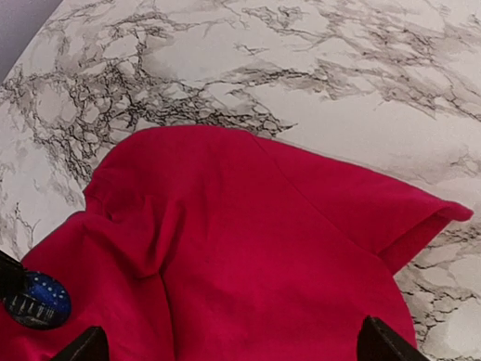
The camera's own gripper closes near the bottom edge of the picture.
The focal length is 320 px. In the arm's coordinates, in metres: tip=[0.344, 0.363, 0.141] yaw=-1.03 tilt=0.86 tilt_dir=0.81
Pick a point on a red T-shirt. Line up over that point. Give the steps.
Red T-shirt: at (231, 255)
Going straight down, the gripper lands at: (280, 321)
Gap right in the image ≈ -0.035 m
Gap up in the image ≈ 0.048 m
Image right, in the arm's axes = (cos(yaw), sin(yaw)) = (cos(-1.03), sin(-1.03)) = (0.515, -0.857)
Image up, in the arm's axes = (-sin(yaw), cos(yaw)) = (0.857, 0.515)
Move = gap right * image right + gap up * image up = -0.035 * (0.515, -0.857) + 0.048 * (0.857, 0.515) = (0.023, 0.055) m
New position = tip + move = (0.344, 0.363) + (0.023, 0.055) = (0.367, 0.418) m
Length of the move = sqrt(0.023^2 + 0.055^2) = 0.060 m
Already lined up (within 0.02 m)? 0.060 >= 0.02, so no
